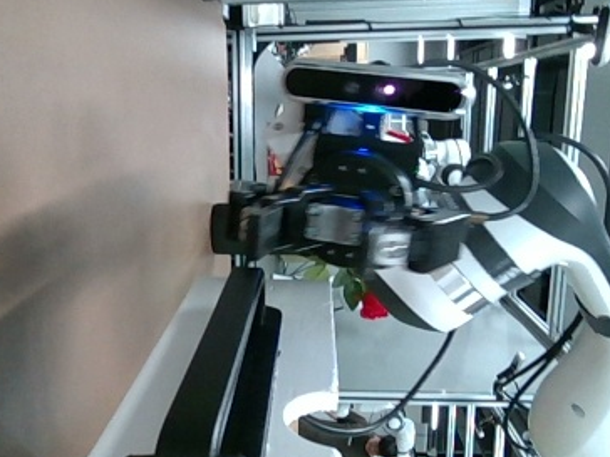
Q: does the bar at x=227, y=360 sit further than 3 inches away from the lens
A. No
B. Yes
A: B
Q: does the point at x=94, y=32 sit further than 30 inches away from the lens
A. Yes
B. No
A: B
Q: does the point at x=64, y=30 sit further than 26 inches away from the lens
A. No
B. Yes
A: A
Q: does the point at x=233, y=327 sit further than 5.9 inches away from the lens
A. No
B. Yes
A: B
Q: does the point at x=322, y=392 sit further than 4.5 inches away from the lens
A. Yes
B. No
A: A
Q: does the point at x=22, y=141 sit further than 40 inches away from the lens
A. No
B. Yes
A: A
